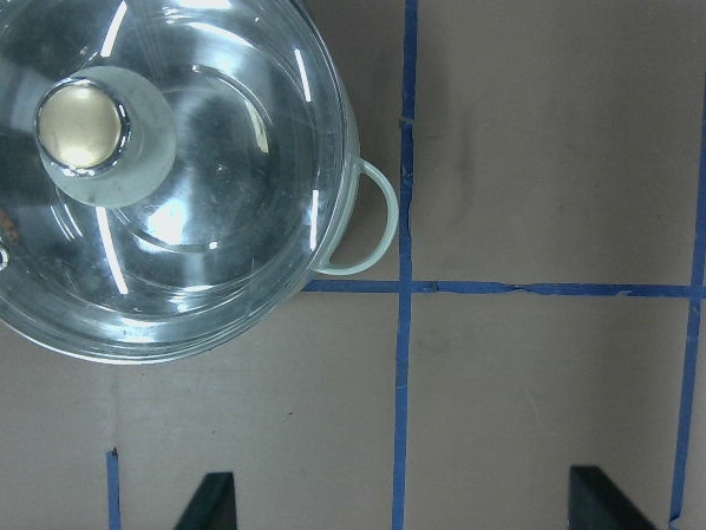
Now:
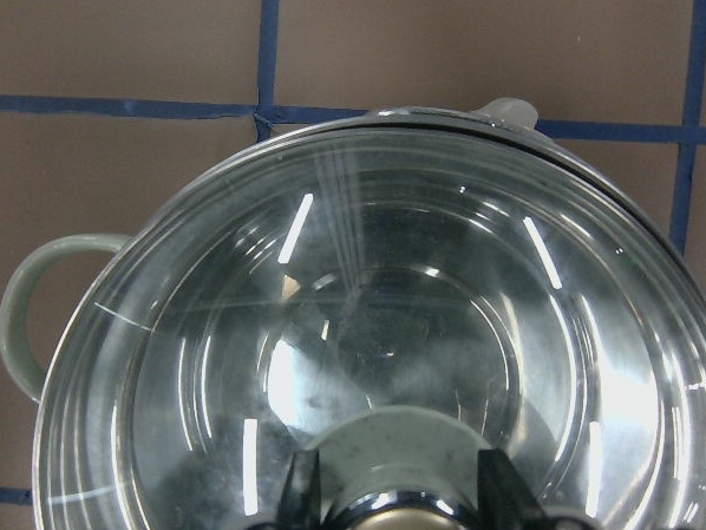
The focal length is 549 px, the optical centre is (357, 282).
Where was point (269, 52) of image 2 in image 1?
out of view
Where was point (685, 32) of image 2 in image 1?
out of view
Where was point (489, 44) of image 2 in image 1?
out of view
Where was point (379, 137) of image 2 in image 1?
out of view
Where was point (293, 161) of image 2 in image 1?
out of view
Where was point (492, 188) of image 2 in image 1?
out of view
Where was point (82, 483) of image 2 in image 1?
out of view
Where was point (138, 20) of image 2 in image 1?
out of view
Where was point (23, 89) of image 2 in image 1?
out of view
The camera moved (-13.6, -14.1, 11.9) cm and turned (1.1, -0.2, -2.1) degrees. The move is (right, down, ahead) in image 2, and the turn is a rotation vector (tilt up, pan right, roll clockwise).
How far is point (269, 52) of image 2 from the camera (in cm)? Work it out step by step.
In image 1: out of view, so can't triangulate
Estimated depth ≈ 31.2 cm
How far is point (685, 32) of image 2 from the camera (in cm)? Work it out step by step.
In image 1: out of view, so can't triangulate
Estimated depth ≈ 30.6 cm
